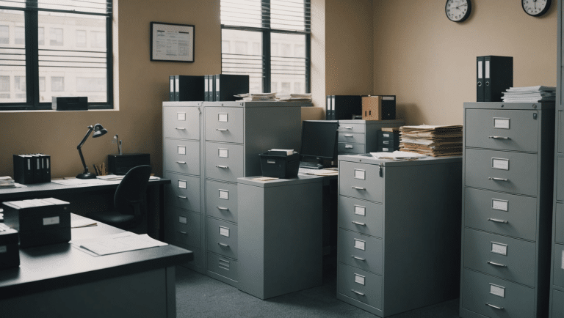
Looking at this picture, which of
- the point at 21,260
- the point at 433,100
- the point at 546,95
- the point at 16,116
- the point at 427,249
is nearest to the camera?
the point at 21,260

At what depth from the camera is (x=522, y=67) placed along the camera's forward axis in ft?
15.4

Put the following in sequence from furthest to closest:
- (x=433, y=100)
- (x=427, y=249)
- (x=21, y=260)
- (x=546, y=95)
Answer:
(x=433, y=100) → (x=427, y=249) → (x=546, y=95) → (x=21, y=260)

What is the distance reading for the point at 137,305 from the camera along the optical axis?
2055mm

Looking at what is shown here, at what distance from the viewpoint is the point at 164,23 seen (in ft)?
16.5

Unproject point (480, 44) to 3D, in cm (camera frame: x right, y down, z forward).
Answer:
(175, -101, 505)

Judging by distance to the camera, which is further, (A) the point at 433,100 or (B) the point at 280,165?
(A) the point at 433,100

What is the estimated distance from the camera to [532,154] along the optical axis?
3125 millimetres

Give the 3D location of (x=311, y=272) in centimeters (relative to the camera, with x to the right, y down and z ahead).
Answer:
(22, 83, 415)

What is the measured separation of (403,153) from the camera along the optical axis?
12.5 feet

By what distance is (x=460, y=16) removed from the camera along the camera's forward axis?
17.0ft

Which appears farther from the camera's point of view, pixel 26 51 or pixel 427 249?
pixel 26 51

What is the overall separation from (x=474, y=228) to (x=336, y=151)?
1.52 meters

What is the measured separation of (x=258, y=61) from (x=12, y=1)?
2330 millimetres

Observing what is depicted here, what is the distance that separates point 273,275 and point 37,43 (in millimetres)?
2667

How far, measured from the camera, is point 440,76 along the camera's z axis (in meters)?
5.40

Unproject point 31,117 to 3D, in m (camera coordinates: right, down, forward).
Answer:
(-1.96, -0.32, 4.48)

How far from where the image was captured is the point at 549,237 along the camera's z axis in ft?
10.5

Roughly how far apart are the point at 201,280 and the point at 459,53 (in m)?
3.05

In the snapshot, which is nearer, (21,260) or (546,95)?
(21,260)

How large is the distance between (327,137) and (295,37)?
5.79 ft

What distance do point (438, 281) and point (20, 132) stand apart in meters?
3.30

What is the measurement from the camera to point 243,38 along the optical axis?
569cm
